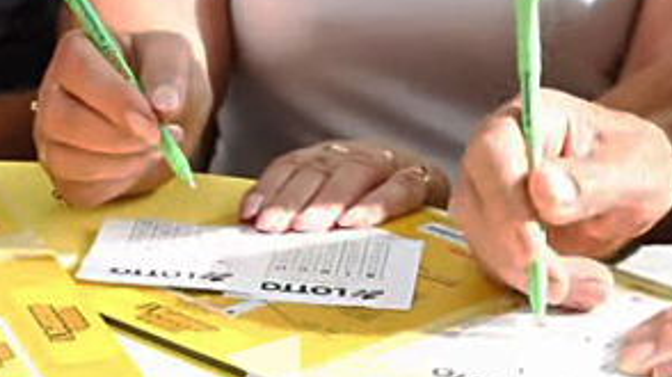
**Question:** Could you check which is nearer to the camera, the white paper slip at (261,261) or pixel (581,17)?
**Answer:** the white paper slip at (261,261)

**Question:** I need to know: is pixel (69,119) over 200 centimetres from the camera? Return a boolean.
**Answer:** false

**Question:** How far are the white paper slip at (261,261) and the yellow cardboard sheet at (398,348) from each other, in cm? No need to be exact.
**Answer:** 14 centimetres

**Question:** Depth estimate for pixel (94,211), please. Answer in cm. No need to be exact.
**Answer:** 167 centimetres

